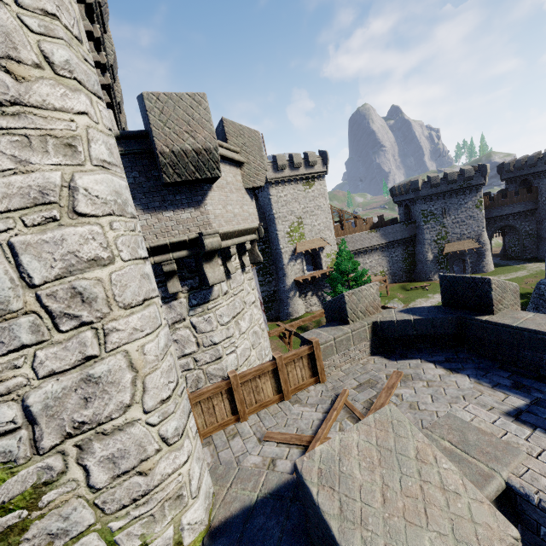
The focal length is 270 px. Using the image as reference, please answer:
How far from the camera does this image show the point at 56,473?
2381 mm

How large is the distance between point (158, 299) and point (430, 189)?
50617 mm

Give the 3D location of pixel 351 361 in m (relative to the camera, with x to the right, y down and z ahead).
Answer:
(2.28, 2.55, 7.88)

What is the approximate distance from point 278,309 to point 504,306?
36.4 metres

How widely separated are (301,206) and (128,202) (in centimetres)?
3841

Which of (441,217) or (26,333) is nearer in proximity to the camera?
(26,333)

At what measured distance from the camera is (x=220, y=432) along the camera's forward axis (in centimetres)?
624

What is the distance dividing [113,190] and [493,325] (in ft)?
26.8

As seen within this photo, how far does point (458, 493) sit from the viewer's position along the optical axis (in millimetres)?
2424

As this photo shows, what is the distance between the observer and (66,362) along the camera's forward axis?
2361 mm

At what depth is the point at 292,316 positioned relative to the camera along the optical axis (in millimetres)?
39812

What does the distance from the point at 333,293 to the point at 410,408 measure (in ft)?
58.6

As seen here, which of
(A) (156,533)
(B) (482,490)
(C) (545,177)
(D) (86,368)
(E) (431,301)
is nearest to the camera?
(D) (86,368)

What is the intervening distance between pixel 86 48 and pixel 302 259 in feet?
125

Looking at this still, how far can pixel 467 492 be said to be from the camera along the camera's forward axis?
243 centimetres

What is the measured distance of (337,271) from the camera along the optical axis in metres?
23.7

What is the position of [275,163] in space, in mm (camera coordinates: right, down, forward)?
(290, -14895, 37094)

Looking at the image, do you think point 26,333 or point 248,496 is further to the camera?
point 248,496

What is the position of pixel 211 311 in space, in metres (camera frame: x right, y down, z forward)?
(-1.73, 1.09, 7.63)

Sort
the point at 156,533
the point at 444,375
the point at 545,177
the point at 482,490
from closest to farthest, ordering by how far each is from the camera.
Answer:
1. the point at 156,533
2. the point at 482,490
3. the point at 444,375
4. the point at 545,177

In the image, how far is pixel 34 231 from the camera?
87.1 inches

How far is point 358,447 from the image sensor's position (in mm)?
2773

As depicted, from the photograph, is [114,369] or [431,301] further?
[431,301]
